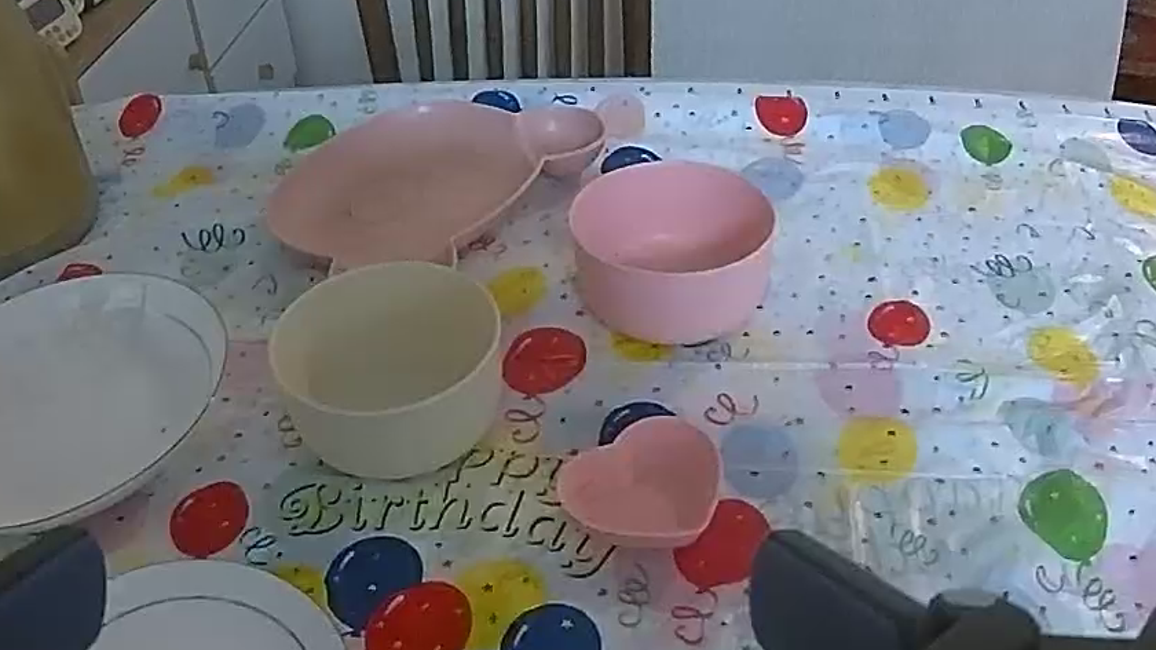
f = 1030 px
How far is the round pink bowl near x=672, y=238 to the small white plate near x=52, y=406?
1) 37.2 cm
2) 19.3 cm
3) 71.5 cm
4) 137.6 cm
1
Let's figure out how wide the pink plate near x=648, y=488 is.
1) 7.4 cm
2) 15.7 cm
1
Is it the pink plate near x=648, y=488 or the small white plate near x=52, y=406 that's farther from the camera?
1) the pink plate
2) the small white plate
2
